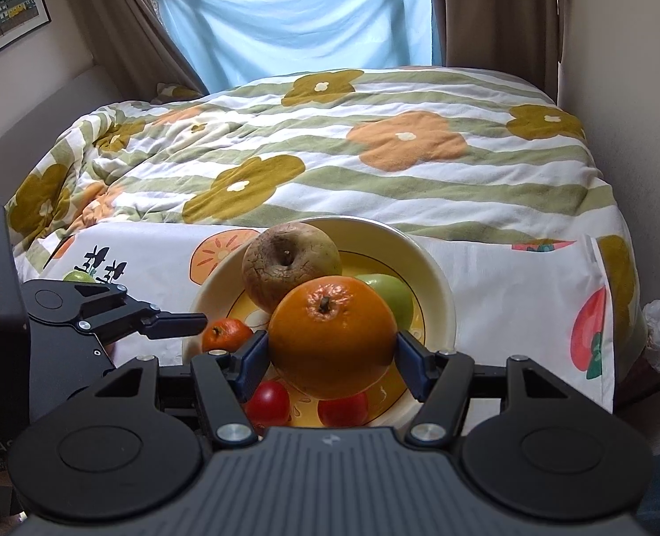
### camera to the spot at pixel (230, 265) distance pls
27.8 cm

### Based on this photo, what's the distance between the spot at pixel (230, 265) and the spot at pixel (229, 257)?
0.7 cm

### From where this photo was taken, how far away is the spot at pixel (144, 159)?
100.5 cm

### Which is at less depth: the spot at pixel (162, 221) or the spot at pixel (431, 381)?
the spot at pixel (431, 381)

